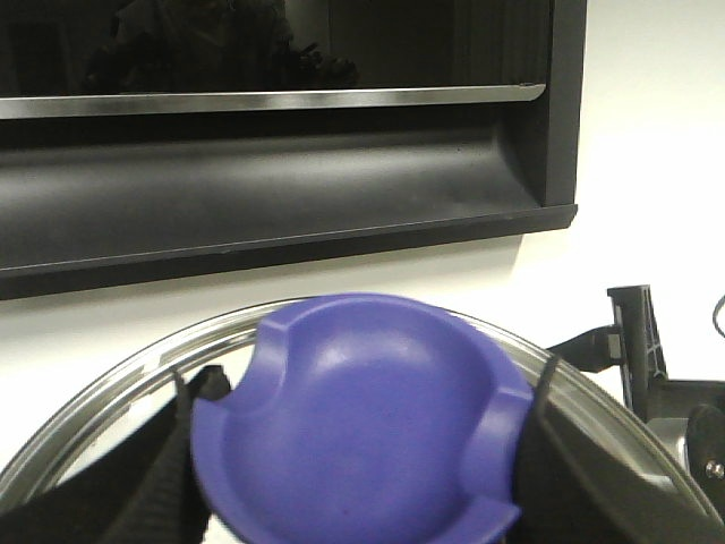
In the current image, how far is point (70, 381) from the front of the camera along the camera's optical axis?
467mm

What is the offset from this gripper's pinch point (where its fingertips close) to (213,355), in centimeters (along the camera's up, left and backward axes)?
(-0.2, 5.0, -7.1)

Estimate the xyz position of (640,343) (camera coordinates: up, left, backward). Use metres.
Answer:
(-0.050, -0.148, -0.301)

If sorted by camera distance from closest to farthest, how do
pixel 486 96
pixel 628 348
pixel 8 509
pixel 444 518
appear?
pixel 8 509 < pixel 444 518 < pixel 628 348 < pixel 486 96

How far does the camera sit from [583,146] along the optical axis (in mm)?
591

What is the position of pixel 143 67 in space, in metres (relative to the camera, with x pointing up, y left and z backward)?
(0.136, 0.165, -0.422)

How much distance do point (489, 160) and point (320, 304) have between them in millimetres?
432

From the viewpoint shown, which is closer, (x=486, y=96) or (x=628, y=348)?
(x=628, y=348)

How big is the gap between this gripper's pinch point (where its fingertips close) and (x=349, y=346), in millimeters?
13

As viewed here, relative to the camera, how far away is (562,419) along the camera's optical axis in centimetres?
9.8

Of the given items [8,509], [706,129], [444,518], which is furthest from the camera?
[706,129]

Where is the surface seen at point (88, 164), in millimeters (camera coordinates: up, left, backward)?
(63, 203, -417)

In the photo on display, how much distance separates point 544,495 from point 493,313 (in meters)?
0.51

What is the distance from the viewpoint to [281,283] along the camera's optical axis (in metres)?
0.51

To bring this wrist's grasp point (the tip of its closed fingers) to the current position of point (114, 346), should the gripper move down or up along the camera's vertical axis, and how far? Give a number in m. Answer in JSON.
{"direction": "down", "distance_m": 0.048}

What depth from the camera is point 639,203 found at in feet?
2.06

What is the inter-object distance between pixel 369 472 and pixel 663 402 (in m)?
0.25

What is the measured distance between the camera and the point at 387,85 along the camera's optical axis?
1.587 ft

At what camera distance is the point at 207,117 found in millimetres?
442

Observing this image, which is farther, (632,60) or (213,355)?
(632,60)

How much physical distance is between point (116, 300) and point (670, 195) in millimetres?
590

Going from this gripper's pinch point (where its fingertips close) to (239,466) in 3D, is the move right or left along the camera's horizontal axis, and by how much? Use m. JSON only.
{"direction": "left", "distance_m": 0.021}

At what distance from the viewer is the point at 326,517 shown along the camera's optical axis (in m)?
0.10

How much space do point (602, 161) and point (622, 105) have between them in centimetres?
6.1

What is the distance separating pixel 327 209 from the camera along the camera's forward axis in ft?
1.52

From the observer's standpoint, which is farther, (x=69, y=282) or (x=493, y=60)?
(x=493, y=60)

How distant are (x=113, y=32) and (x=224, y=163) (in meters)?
0.12
